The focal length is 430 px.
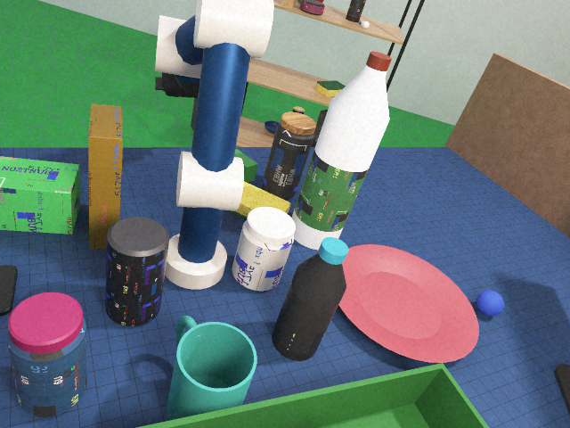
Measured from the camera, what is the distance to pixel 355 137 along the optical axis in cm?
60.7

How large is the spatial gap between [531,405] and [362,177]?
37.4 centimetres

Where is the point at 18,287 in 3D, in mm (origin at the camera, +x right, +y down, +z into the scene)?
(-325, 90, 513)

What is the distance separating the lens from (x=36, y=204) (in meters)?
0.56

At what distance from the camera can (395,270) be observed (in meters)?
0.73

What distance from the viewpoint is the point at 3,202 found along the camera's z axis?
1.813 ft

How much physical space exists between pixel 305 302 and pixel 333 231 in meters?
0.24

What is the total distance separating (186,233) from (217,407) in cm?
23.0

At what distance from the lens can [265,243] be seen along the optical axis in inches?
22.15

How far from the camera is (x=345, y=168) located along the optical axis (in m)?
0.64

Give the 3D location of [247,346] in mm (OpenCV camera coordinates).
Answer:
(-38, 132, 431)

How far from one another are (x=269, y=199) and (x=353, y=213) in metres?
0.18

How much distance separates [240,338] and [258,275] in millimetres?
159

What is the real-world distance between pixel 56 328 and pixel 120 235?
124 mm

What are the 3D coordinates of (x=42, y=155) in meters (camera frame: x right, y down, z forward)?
(-0.423, -0.102, 0.736)

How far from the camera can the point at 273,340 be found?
0.55 meters

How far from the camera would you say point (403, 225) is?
0.86m

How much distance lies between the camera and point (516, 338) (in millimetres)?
679
